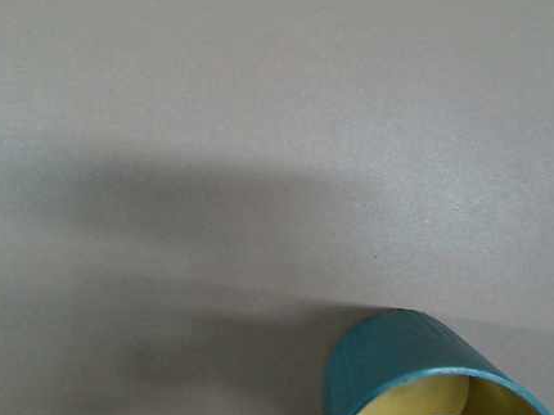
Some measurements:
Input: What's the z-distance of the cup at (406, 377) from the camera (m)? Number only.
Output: 0.156
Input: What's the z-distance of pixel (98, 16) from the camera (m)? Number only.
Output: 0.249
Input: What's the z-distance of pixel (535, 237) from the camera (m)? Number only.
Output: 0.235
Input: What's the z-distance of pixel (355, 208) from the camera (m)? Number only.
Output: 0.241
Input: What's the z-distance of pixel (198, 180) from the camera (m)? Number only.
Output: 0.246
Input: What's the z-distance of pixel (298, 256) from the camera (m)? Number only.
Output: 0.243
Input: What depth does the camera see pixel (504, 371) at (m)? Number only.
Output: 0.237
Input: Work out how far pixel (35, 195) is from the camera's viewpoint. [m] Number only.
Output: 0.252
